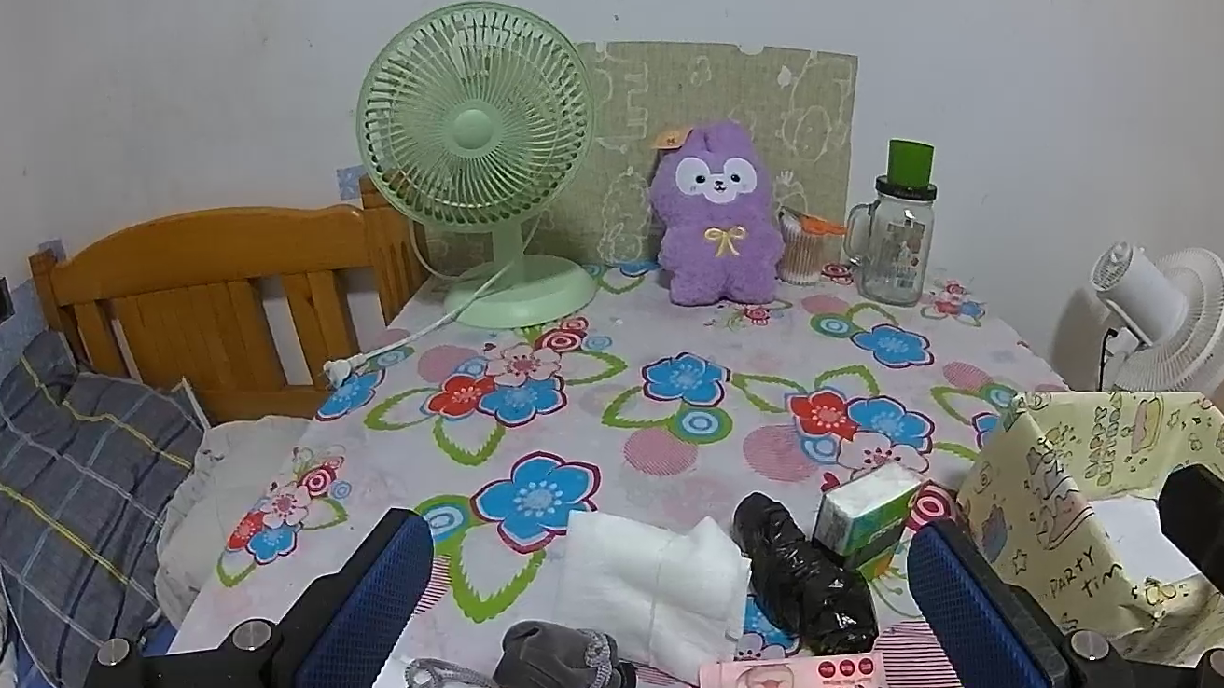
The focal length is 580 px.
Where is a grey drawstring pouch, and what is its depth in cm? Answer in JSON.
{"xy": [559, 664], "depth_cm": 20.9}
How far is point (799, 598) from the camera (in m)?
0.25
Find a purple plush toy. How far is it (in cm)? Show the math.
Position in the image: (716, 226)
Opposite edges: (662, 225), (772, 207)
Size in the image = sqrt((772 - 662)^2 + (225 - 207)^2) = 111 px
Actual size ≈ 12.6 cm
Depth = focal length * actual size / size in the image = 580 * 12.6 / 111 = 65.8 cm
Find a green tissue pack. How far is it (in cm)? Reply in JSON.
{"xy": [865, 511], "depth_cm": 25.6}
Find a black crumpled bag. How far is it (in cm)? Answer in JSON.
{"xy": [799, 579], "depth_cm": 25.6}
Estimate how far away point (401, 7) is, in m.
0.57
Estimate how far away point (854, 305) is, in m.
0.64
